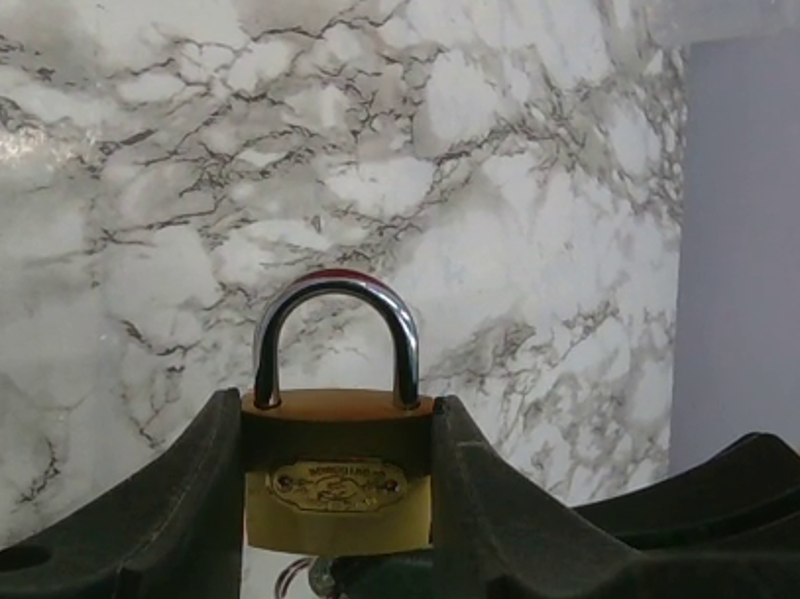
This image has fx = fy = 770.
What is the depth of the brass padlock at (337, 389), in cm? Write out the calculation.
True span ≈ 5.5 cm
Edges: (337, 270), (337, 554)
Span in the image = 554 - 270 = 284 px
Distance from the camera = focal length · true span / span in the image = 770 · 5.5 / 284 = 14.9 cm
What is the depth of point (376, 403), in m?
0.15
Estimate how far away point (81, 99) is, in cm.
21.6
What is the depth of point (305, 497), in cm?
14.7
